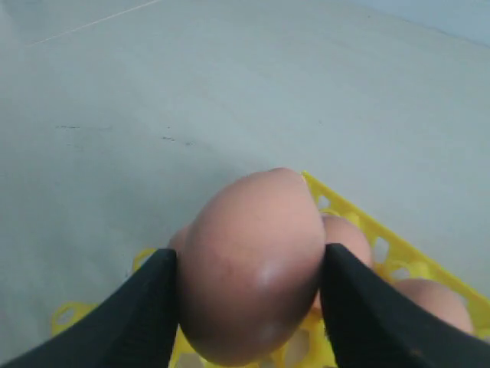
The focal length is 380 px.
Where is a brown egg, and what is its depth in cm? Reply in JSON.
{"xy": [250, 256], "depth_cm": 10.2}
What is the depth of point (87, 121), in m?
0.417
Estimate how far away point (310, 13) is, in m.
0.553
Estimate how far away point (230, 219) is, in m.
0.109
